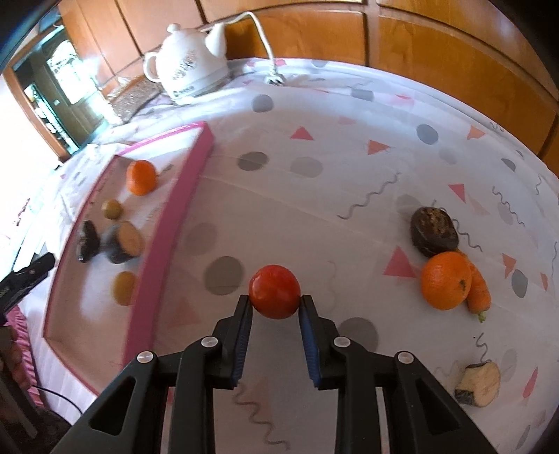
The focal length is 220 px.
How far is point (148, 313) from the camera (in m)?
0.133
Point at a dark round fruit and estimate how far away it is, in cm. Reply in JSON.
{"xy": [433, 232], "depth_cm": 12.4}
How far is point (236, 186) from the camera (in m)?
0.193
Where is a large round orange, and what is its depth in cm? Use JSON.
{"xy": [447, 273], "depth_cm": 9.9}
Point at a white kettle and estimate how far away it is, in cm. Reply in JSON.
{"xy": [185, 78], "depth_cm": 30.0}
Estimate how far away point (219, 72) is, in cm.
32.7
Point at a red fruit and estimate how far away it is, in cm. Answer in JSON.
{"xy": [274, 290], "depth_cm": 10.8}
